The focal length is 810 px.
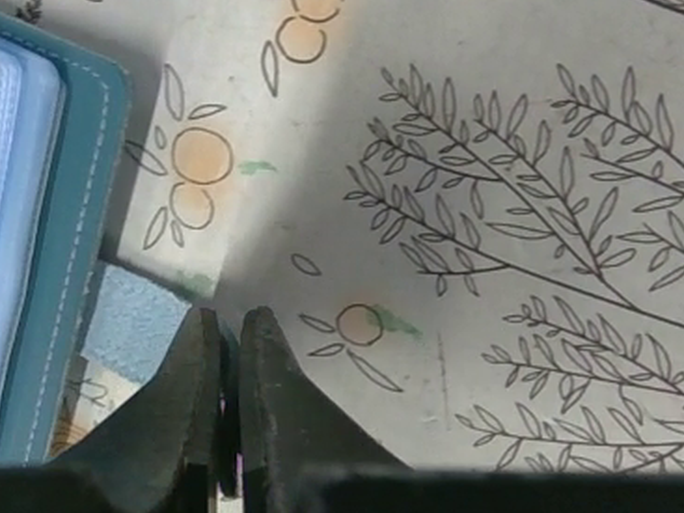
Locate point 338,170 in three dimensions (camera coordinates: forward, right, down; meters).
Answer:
(0.143, -0.001, -0.015)

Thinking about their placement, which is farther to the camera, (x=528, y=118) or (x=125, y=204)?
(x=125, y=204)

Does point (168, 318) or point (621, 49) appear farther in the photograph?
point (168, 318)

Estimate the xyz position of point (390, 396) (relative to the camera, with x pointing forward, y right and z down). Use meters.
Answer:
(0.150, 0.008, 0.025)

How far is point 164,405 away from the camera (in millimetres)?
95

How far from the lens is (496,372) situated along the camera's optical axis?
0.470 feet

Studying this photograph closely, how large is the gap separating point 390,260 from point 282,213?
22 mm

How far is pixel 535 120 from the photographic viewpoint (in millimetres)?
131

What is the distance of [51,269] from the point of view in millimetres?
154

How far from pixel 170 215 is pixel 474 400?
0.217 feet

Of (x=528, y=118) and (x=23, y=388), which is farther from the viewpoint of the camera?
(x=23, y=388)

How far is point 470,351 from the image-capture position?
14.4 cm

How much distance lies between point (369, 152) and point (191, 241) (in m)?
0.040

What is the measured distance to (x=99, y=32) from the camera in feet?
0.495

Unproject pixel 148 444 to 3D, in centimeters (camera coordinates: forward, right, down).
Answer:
(8.3, -2.0, 2.0)

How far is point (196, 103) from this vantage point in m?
0.148

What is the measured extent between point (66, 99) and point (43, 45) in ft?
0.038

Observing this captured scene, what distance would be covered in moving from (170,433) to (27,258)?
0.264 ft

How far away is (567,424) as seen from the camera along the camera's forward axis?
5.57 inches

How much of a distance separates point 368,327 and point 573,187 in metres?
0.043

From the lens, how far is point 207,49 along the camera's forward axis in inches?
5.71
